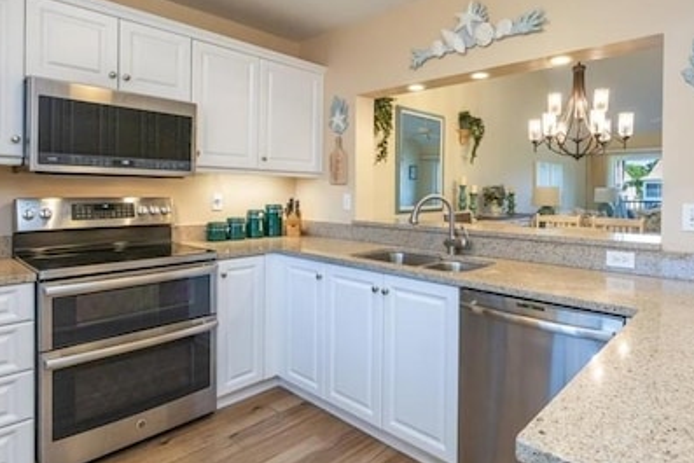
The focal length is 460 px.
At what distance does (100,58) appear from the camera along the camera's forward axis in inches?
91.6

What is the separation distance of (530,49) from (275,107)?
65.3 inches

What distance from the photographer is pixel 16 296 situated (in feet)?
6.53

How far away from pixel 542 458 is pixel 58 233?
101 inches

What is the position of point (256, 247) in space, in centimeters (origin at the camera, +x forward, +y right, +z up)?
(286, -53, -8)

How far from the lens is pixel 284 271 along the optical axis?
285cm

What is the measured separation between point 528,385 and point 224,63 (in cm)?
239

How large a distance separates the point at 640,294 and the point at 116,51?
103 inches

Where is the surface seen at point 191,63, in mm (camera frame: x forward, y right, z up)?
(2642, -877, 971)

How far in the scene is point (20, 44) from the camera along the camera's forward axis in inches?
82.8

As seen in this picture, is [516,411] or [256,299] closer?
[516,411]

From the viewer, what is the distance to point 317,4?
2.82 meters

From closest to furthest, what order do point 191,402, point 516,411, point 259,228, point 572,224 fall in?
point 516,411, point 191,402, point 259,228, point 572,224

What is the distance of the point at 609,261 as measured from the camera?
1.99 meters

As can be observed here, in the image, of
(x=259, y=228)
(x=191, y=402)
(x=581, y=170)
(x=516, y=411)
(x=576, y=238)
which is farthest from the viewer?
(x=581, y=170)

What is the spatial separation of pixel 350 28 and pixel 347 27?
35 millimetres

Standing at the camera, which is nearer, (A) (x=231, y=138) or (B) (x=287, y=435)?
(B) (x=287, y=435)

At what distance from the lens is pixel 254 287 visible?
2787 mm

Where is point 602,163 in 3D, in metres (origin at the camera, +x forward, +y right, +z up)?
(8.76, 5.16, 1.39)

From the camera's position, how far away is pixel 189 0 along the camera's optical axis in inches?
113

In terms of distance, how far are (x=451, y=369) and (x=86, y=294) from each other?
1606 millimetres

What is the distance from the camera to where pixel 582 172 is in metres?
8.61

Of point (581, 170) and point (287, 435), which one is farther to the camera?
point (581, 170)
